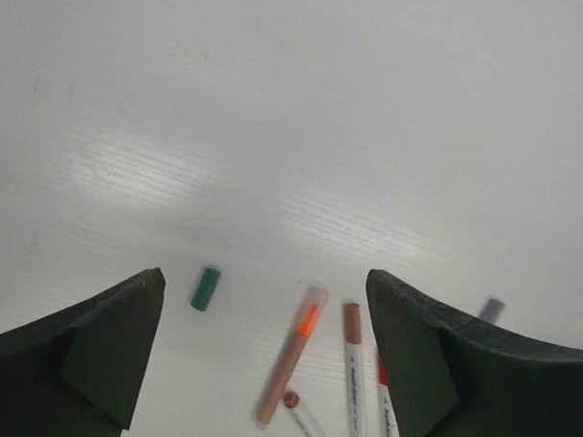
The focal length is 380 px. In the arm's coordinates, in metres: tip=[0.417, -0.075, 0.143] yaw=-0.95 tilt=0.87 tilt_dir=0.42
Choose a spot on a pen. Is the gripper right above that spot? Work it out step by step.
Pen: at (354, 363)
Going straight down, the gripper lands at: (232, 250)
Gap right in the picture ≈ 0.096 m
Gap up in the picture ≈ -0.094 m
Picture right, in the arm's axes = (cos(yaw), sin(yaw)) = (cos(-0.95), sin(-0.95)) = (0.582, -0.813)
Picture up, in the arm's axes = (-sin(yaw), cos(yaw)) = (0.813, 0.582)
Move = gap right · picture right + gap up · picture up = 0.096 · (0.582, -0.813) + (-0.094) · (0.813, 0.582) = (-0.021, -0.133) m
Target = tip + move = (0.417, -0.075) + (-0.021, -0.133) = (0.396, -0.208) m
Length of the move = √((-0.021)² + (-0.133)²) = 0.135 m
Lined up (within 0.02 m)? 0.135 ≥ 0.02, so no
